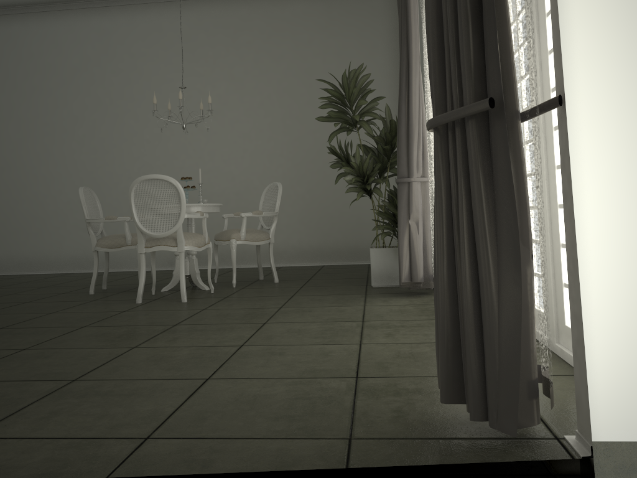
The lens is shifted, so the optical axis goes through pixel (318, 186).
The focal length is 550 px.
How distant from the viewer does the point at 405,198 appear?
4.40m

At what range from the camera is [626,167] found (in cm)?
155

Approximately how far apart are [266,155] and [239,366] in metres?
5.49

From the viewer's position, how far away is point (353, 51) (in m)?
7.73

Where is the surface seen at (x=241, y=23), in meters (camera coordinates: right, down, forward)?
(-1.11, -2.35, 7.91)

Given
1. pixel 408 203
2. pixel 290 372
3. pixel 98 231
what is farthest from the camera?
pixel 98 231

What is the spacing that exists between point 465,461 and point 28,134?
27.3 ft

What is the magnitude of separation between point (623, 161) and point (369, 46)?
254 inches

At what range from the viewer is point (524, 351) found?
1.56 m

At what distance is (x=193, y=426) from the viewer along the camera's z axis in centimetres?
175

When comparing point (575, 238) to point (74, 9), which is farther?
point (74, 9)

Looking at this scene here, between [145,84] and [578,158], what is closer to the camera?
[578,158]

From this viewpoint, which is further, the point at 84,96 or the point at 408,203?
the point at 84,96

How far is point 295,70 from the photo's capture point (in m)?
7.80

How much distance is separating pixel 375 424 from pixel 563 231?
4.04 feet

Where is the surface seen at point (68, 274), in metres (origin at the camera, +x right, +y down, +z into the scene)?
(-3.54, 1.23, 7.77)

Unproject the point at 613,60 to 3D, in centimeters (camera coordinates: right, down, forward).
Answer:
(84, -36, 157)

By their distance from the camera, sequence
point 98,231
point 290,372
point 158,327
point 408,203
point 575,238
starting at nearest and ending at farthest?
point 575,238 < point 290,372 < point 158,327 < point 408,203 < point 98,231

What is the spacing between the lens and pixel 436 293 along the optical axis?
1734 mm

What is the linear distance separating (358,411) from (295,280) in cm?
404

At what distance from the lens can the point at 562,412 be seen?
174cm

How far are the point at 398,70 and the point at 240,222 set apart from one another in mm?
3077

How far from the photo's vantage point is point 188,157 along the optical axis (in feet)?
25.9
